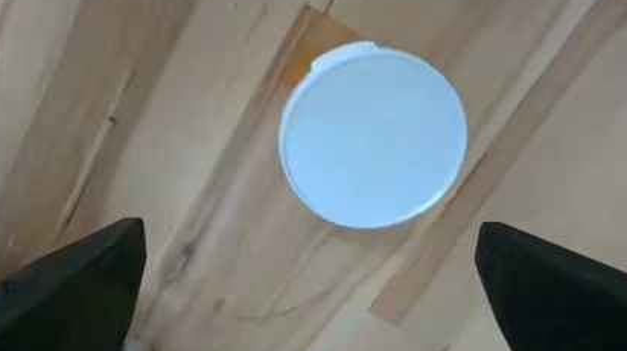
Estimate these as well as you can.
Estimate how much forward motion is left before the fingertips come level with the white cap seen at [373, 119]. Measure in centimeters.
1.6 centimeters
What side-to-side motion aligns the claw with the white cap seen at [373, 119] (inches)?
right: 0.5 inches
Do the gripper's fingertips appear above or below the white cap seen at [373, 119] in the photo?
below
